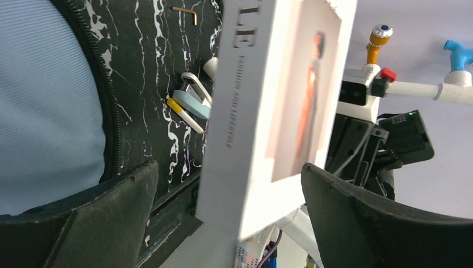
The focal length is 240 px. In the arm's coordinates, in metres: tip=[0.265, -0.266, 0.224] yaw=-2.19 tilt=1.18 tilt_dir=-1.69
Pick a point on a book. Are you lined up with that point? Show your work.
Book: at (262, 112)
Where the gripper would land, going straight down: (35, 116)
Gap right in the picture ≈ 0.021 m
Gap up in the picture ≈ 0.030 m
Picture right, in the arm's axes = (cos(yaw), sin(yaw)) = (cos(-2.19), sin(-2.19)) = (-0.580, -0.814)
Picture up, in the arm's axes = (-sin(yaw), cos(yaw)) = (0.814, -0.580)
Move = gap right × picture right + gap up × picture up = 0.021 × (-0.580, -0.814) + 0.030 × (0.814, -0.580) = (0.012, -0.034) m
Goal = tip + move = (0.265, -0.266) + (0.012, -0.034) = (0.277, -0.300) m
Distance to move = √(0.012² + (-0.034)²) = 0.036 m
Lined up (within 0.02 m)? 0.036 ≥ 0.02, so no
